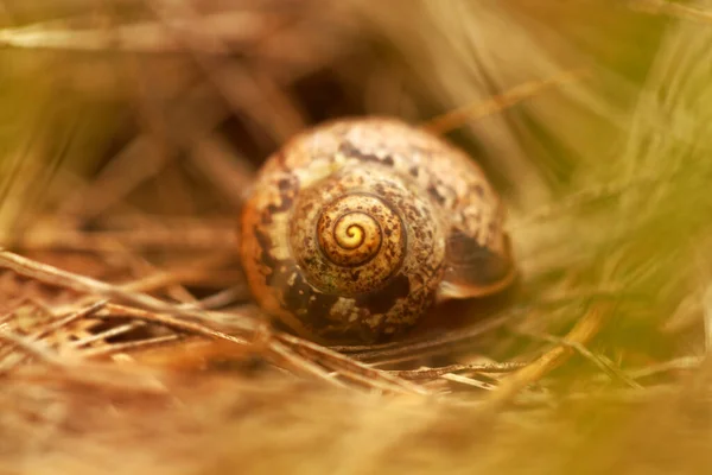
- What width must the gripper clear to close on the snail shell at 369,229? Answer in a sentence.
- I'd say 0.8 inches.
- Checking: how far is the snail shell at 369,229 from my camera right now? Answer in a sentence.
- The camera is 2.8 inches from the snail shell at 369,229.
